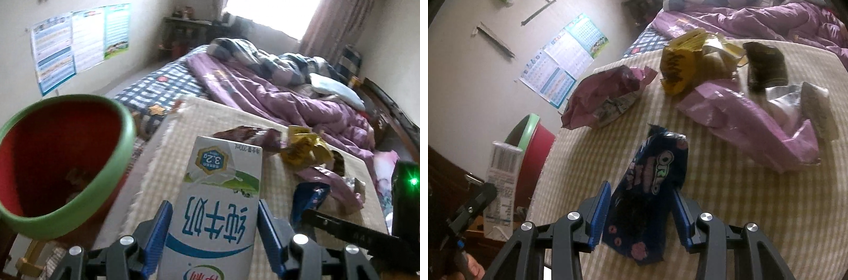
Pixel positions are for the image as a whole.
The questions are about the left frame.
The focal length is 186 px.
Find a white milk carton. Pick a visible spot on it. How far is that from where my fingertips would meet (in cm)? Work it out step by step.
Where the fingertips would meet: at (214, 206), depth ≈ 13.1 cm
White milk carton: at (215, 209), depth ≈ 10.7 cm
Ahead = object depth − fingertip depth = 10.7 − 13.1 = -2.4 cm
Right of the fingertips ≈ 0.1 cm
Down from the fingertips ≈ -0.4 cm
Distance = √(ahead² + right² + down²) = √((-2.4)² + 0.1² + (-0.4)²) = 2.4 cm
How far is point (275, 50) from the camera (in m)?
2.35
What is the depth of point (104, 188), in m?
0.15
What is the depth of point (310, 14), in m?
1.80
